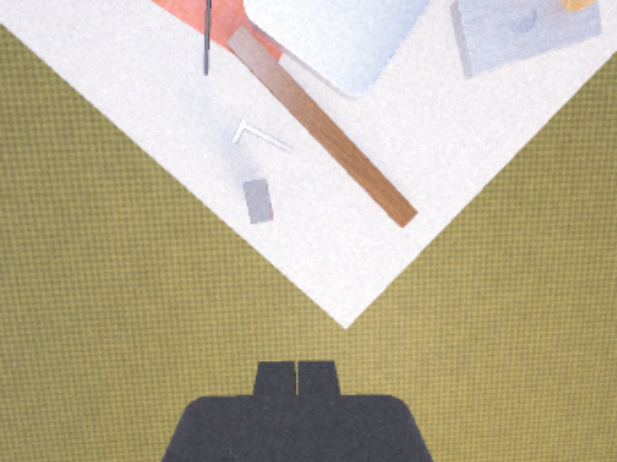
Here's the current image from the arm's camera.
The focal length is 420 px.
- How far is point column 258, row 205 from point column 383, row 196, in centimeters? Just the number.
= 12.8
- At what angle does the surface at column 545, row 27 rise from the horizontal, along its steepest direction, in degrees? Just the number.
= 1
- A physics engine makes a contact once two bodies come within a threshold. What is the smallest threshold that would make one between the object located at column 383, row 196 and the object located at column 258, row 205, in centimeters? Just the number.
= 5.9
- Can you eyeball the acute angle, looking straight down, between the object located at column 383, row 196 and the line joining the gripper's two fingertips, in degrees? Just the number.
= 45
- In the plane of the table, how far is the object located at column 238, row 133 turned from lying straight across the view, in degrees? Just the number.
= 27
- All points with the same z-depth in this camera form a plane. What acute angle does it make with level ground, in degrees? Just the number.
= 8
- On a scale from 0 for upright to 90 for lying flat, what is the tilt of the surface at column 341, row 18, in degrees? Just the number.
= 90
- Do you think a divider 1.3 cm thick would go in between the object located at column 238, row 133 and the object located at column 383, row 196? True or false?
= true
